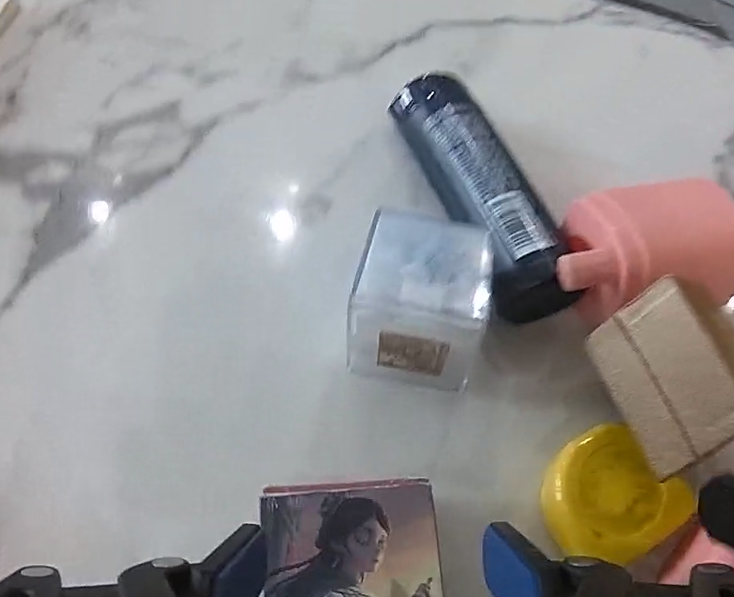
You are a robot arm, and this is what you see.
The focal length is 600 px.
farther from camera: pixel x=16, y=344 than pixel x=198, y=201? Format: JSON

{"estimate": false}

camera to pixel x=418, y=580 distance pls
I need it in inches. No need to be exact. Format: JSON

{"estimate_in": 6}

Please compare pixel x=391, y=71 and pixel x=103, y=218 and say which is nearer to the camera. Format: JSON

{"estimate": "pixel x=103, y=218"}

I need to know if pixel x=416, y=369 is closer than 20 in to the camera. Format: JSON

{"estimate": true}

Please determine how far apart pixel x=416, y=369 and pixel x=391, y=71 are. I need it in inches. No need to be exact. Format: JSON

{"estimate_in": 8}

